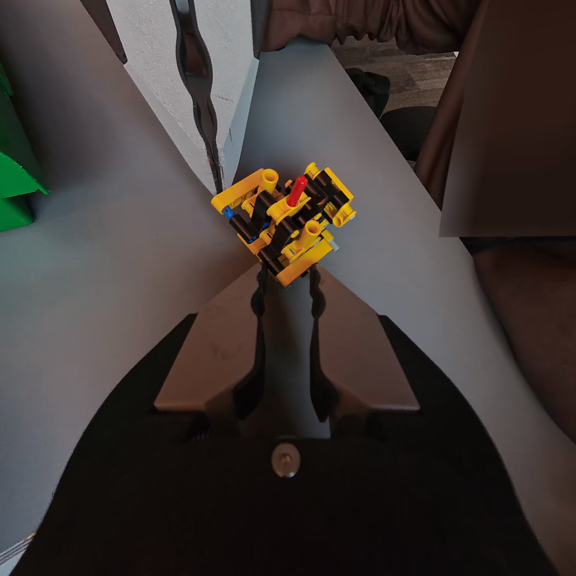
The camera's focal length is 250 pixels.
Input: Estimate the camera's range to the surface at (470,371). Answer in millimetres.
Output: 183 mm
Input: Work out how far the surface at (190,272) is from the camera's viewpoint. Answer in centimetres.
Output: 15.0 cm
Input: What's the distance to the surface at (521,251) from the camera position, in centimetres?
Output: 19.6 cm
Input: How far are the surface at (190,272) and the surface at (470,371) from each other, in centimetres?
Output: 21.1 cm
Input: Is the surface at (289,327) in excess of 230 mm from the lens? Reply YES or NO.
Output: NO
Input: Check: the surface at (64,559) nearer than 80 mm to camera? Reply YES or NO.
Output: YES
